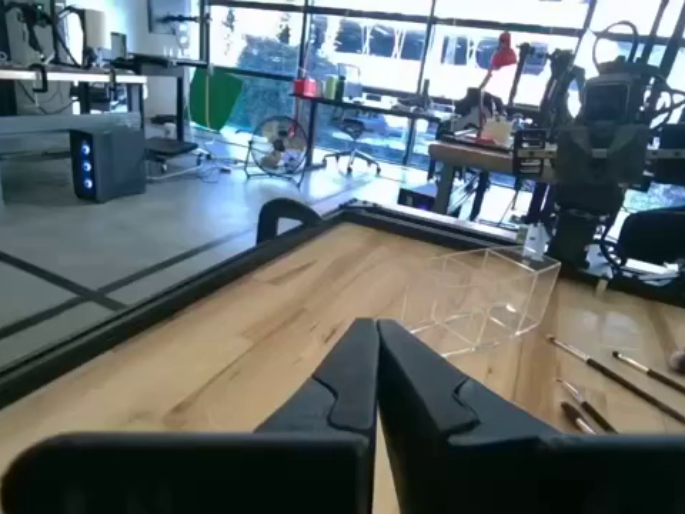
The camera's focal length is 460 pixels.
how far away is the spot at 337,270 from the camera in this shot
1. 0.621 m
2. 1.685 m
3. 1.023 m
1
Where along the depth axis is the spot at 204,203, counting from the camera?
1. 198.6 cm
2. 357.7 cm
2
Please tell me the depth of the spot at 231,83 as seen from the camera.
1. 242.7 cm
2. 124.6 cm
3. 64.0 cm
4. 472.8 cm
4
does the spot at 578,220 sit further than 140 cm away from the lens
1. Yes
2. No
2
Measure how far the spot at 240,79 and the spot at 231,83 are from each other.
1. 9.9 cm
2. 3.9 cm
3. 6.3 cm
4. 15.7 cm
1
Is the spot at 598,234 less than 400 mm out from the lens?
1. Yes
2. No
2
